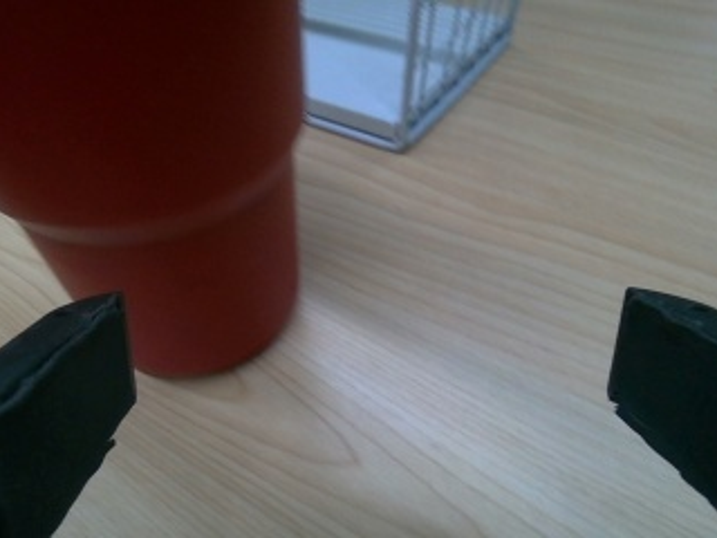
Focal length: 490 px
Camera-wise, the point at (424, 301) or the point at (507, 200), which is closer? The point at (424, 301) is nearer.
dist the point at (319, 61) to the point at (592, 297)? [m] Just about 0.193m.
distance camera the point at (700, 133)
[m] The depth is 0.265m.
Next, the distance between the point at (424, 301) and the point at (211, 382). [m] Roughly 0.081m.
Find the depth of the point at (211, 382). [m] Around 0.158m.
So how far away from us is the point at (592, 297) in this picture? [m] 0.188m from the camera.
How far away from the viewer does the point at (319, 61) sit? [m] Close to 0.278m.
